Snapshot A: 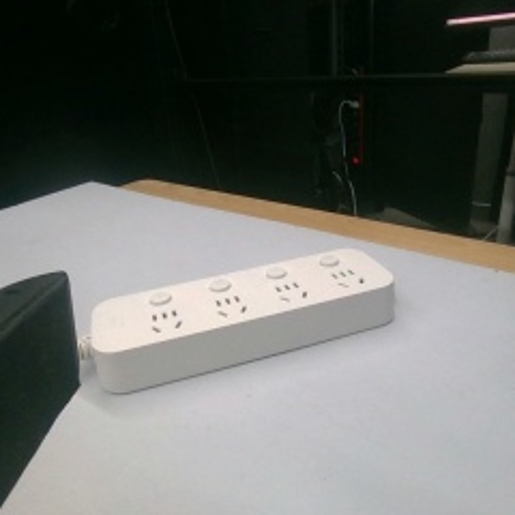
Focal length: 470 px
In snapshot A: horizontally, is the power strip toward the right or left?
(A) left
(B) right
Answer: A
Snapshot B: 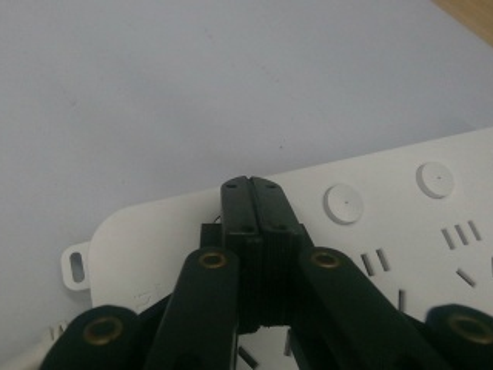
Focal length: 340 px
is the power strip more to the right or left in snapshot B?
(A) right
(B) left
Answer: A
